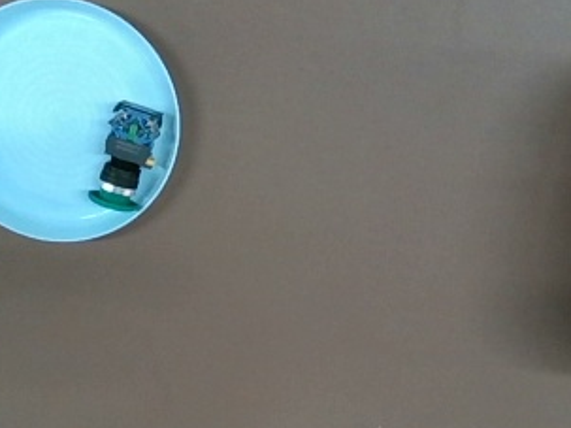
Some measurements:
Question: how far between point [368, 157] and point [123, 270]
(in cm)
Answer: Estimated: 21.3cm.

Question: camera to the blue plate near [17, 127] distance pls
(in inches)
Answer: Estimated at 21.5in.

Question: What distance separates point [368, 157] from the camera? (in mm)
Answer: I'd say 562mm.

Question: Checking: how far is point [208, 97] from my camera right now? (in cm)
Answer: 54.7cm from the camera.

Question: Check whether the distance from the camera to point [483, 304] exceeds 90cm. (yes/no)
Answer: No

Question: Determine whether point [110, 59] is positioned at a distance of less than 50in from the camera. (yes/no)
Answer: Yes

